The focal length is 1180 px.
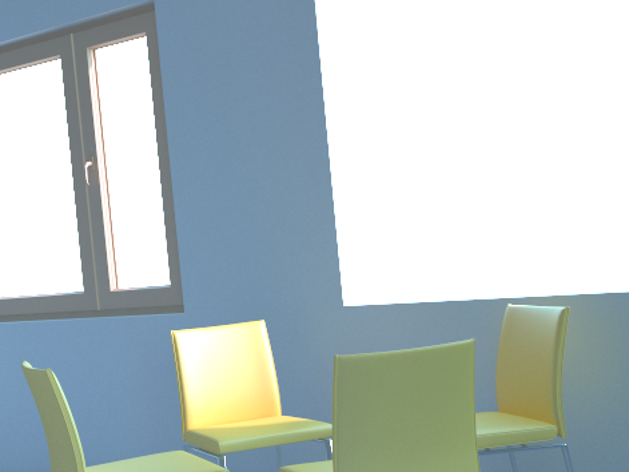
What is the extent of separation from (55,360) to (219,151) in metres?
1.31

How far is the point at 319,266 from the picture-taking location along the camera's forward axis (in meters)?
4.33

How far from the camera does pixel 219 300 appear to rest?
4603mm

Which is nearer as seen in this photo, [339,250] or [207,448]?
[207,448]

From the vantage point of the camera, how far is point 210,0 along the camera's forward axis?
4551 mm

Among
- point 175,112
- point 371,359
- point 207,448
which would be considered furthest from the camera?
point 175,112

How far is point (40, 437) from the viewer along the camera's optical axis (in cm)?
524

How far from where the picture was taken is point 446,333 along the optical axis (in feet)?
13.3

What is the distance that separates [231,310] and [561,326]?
4.91 ft

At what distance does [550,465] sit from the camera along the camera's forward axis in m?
3.87

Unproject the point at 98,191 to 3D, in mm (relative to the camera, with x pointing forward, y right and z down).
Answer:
(5021, -926, -190)

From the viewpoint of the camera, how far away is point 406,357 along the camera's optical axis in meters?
2.71

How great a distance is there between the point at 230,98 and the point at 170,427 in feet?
4.45

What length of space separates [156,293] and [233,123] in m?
0.82

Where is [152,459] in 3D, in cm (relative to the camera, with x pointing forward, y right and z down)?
(334, -46, 64)

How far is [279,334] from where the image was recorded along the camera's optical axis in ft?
14.6

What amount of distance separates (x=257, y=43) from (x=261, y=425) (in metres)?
1.46

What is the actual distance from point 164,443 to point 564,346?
1.95 metres

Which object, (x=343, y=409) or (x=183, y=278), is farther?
(x=183, y=278)

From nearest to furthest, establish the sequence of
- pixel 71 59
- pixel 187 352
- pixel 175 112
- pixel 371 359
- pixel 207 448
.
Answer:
pixel 371 359 → pixel 207 448 → pixel 187 352 → pixel 175 112 → pixel 71 59

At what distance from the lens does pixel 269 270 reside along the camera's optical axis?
4.46 metres

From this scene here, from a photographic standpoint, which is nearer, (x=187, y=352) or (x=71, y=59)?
(x=187, y=352)

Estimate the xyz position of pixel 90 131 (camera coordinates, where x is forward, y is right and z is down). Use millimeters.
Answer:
(5030, -961, -448)
